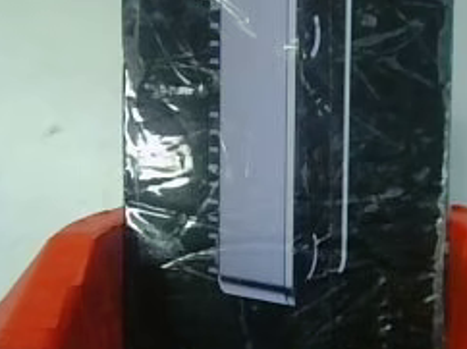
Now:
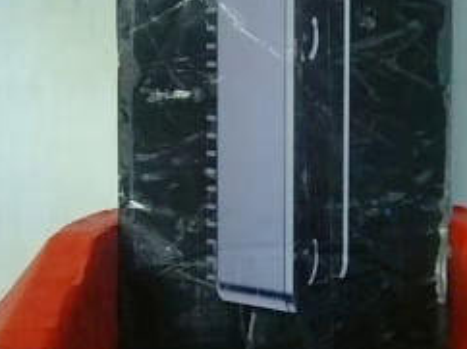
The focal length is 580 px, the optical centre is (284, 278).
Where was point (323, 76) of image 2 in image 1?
moved
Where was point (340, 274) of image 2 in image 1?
moved
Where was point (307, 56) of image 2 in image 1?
moved
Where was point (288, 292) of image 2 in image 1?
moved
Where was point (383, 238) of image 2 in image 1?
moved
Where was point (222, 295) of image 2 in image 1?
moved
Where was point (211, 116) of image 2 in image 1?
moved
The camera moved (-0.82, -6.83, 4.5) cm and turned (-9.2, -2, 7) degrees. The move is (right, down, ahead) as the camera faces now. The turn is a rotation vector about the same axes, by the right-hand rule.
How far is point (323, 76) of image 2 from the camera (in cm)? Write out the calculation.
Same point in image 1: it moved, so can't triangulate
Depth by eye ≈ 9.8 cm
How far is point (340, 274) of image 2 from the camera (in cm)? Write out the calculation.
Same point in image 1: it moved, so can't triangulate
Depth by eye ≈ 10.0 cm
